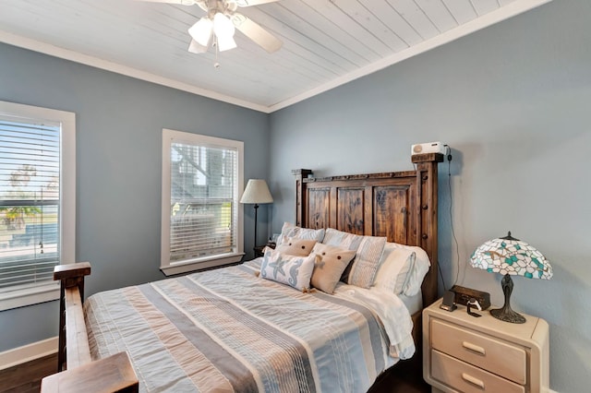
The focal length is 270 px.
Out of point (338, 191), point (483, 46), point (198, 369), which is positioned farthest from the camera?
point (338, 191)

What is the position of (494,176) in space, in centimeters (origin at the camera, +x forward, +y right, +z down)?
(195, 145, -15)

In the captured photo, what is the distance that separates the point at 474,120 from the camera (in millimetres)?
2055

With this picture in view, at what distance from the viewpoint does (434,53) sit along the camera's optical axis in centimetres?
227

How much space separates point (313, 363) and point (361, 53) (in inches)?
97.5

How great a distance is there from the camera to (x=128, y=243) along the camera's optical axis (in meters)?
2.77

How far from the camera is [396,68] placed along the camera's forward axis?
251 centimetres

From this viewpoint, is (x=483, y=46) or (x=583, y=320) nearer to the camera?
(x=583, y=320)

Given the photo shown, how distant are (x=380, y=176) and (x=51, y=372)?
10.4 ft

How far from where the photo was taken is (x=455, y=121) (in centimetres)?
215

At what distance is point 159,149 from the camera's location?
2.95m

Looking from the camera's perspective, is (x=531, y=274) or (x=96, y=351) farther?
(x=531, y=274)

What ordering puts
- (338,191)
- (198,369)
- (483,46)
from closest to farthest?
(198,369), (483,46), (338,191)

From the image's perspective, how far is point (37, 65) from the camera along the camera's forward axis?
2289 millimetres

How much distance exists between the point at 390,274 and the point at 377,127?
1439mm

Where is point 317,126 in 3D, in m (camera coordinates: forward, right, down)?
(3.27, 0.27, -0.85)

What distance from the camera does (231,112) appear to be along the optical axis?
11.6 feet

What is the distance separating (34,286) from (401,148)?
3490mm

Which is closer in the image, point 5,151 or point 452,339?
point 452,339

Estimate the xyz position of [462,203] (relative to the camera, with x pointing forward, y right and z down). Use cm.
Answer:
(210, 131, 5)

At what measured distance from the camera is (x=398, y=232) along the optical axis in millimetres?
2359

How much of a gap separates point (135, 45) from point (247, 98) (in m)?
1.45

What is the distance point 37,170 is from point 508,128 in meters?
3.81
